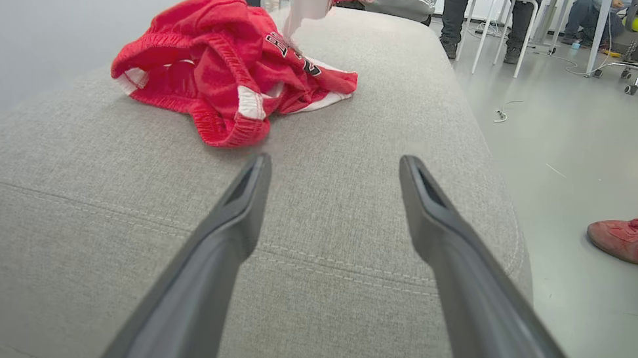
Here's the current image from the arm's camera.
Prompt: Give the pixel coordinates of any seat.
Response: (331,197)

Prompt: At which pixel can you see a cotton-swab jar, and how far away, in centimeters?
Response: I can't tell, because I don't see any cotton-swab jar.

